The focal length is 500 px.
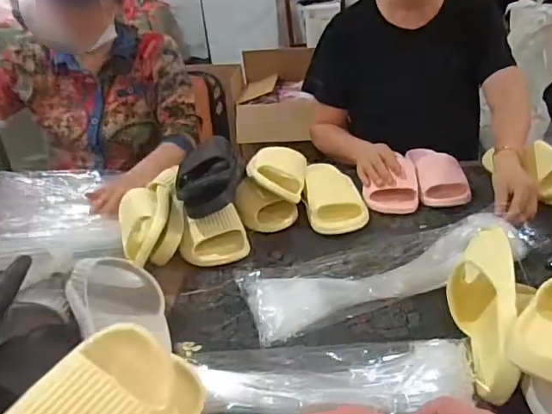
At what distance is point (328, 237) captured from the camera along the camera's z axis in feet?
2.83

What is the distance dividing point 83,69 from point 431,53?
83.2 cm

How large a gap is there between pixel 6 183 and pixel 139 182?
0.33m

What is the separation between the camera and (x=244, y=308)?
2.323ft

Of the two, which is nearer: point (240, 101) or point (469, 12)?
point (469, 12)

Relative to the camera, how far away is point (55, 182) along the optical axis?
1076mm

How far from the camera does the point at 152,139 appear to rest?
133.2cm

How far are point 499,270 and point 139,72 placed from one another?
3.316ft

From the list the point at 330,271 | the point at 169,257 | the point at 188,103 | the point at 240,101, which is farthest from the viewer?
the point at 240,101

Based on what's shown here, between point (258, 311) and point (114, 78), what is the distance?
865 millimetres

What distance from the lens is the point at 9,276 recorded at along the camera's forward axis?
1.831 ft

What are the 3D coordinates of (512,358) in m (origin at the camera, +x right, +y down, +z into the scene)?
(0.223, 0.143, 0.448)

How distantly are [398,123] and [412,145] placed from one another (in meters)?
0.06

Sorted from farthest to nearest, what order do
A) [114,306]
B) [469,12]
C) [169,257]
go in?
[469,12], [169,257], [114,306]

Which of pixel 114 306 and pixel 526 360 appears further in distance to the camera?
pixel 114 306

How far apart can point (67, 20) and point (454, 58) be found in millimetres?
900

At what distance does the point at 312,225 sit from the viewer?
34.65 inches

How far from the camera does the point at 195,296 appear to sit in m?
0.75

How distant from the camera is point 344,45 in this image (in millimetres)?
1154

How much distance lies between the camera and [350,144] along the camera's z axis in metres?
1.07

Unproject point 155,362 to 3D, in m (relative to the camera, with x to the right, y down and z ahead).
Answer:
(-0.101, 0.134, 0.451)

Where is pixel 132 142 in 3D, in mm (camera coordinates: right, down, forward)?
(-353, -162, 1306)

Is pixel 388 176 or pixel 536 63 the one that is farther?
pixel 536 63
